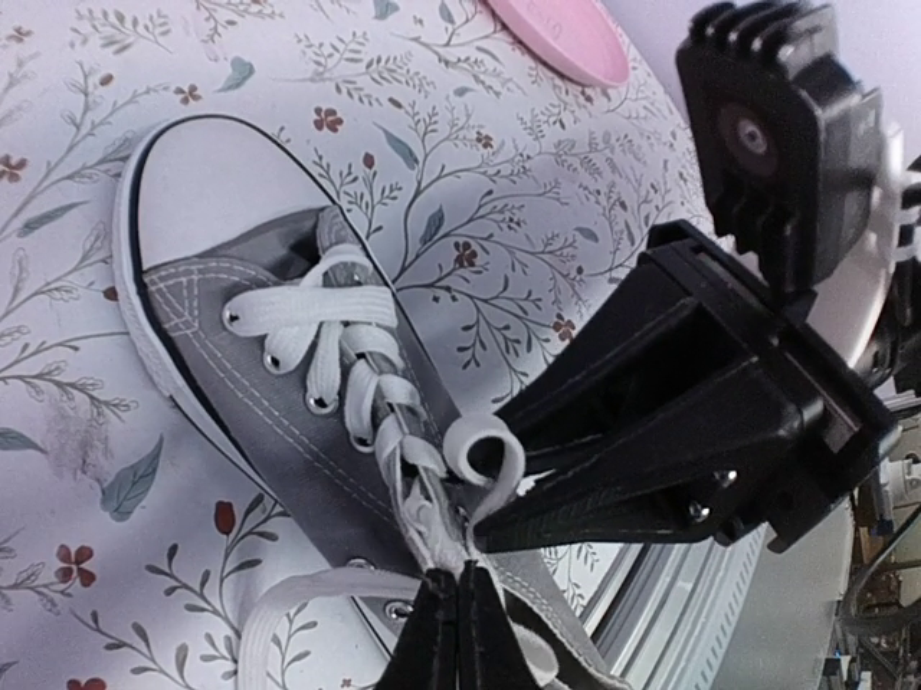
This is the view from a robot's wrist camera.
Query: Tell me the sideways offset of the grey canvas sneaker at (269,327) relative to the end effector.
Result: 48 millimetres left.
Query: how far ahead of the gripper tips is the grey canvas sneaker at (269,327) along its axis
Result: 46 millimetres.
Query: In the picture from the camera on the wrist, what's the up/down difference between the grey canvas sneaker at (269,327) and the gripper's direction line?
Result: 39 millimetres up.
